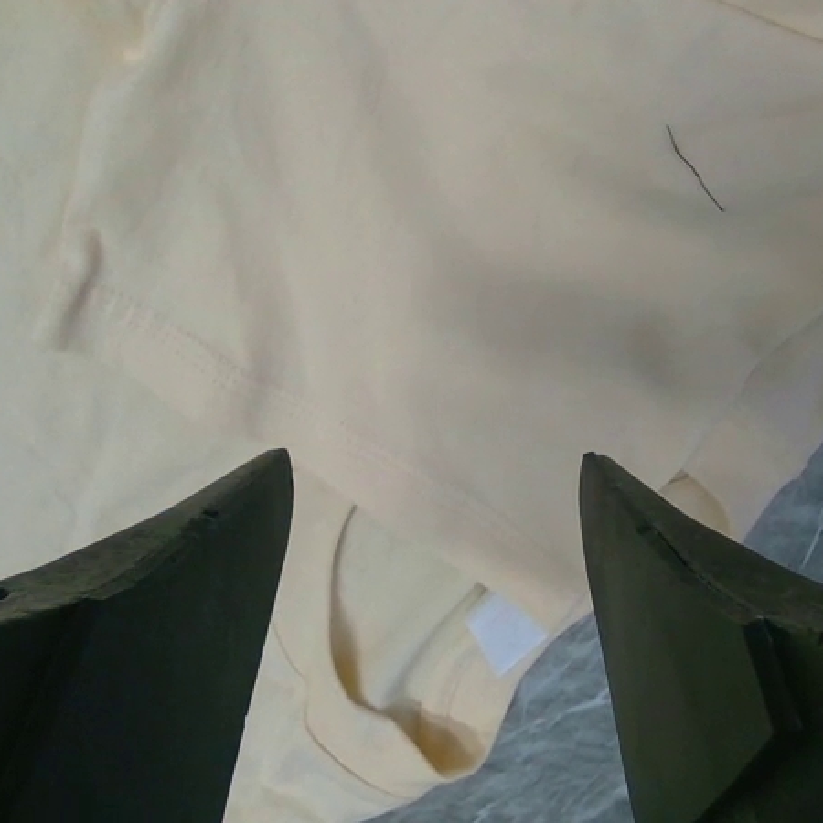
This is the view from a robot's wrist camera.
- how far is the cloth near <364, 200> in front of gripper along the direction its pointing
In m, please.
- 0.086 meters.
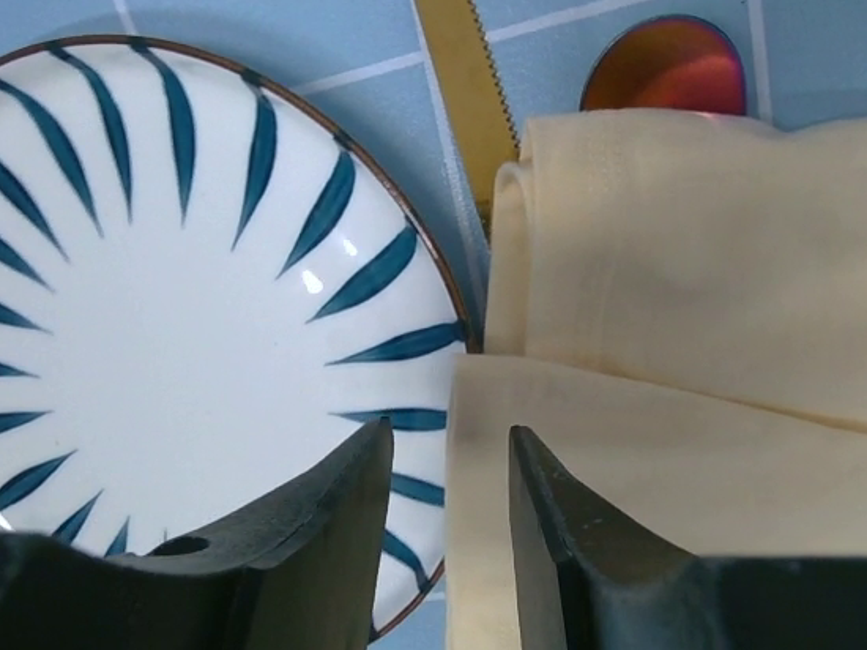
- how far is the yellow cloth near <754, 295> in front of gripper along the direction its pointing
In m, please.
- 0.035 meters.
